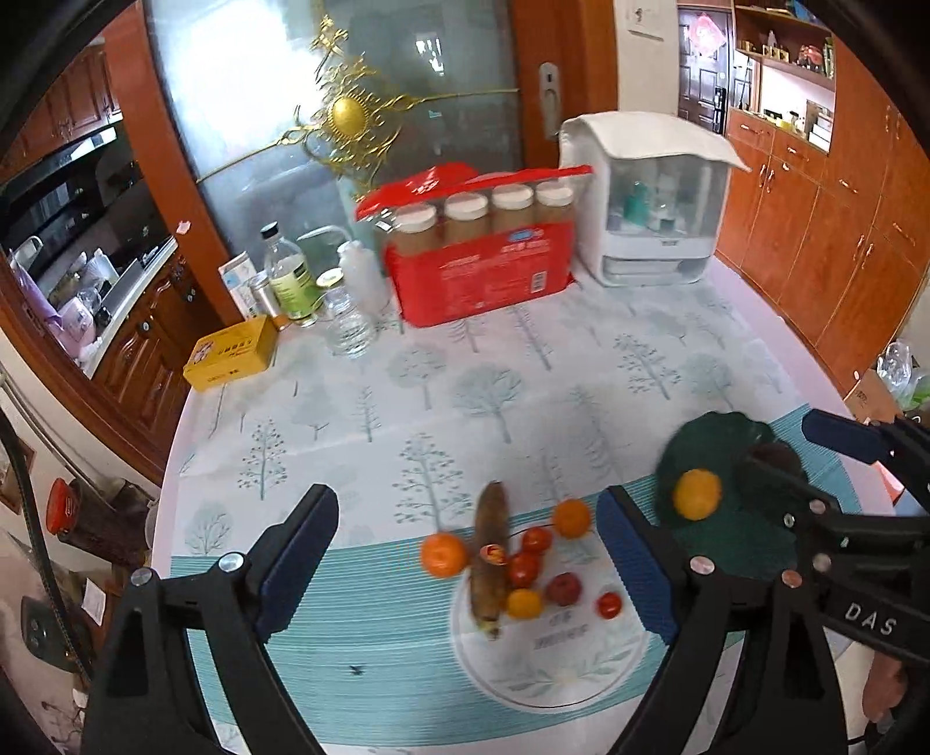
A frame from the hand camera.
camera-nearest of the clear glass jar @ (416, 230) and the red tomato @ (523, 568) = the red tomato
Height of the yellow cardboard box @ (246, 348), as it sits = 1.9 inches
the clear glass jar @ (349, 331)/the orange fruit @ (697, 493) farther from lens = the clear glass jar
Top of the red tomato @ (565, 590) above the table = 1.1 inches
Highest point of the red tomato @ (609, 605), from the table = 0.9 inches
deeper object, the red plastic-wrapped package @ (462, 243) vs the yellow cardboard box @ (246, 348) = the yellow cardboard box
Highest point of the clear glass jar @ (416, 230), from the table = 7.8 inches
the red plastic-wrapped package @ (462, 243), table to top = 8.8 inches
